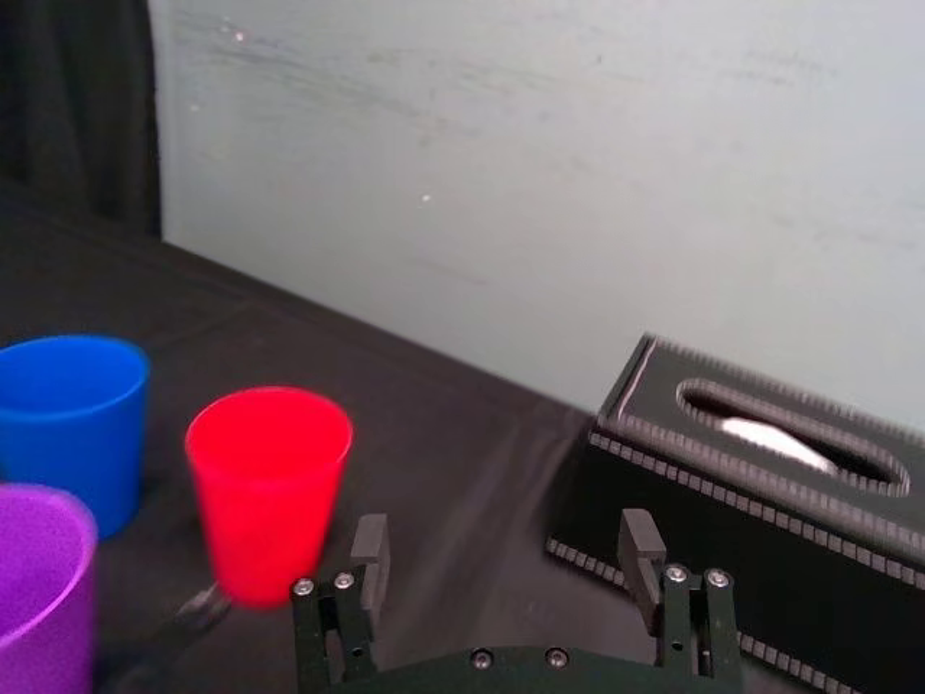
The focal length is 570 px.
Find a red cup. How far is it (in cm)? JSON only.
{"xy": [266, 487], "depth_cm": 20.6}
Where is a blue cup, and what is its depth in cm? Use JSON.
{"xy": [68, 427], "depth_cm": 22.0}
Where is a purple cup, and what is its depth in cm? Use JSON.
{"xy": [36, 593], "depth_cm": 20.3}
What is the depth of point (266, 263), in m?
0.914
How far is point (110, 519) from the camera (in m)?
0.263
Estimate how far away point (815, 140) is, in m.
0.579
